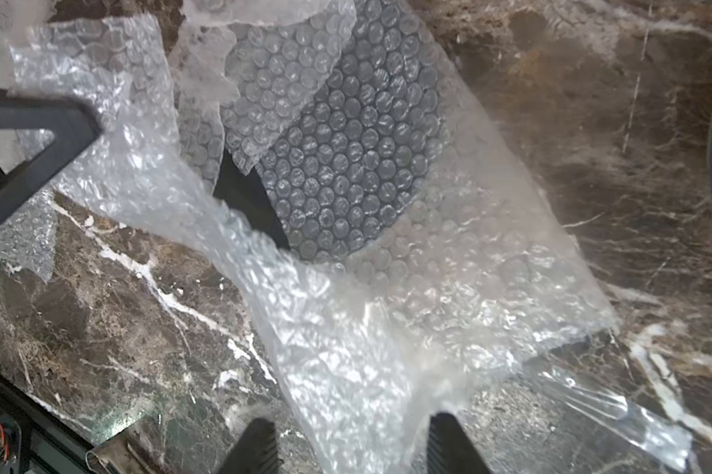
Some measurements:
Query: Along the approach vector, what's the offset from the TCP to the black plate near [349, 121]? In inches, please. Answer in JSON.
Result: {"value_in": 5}
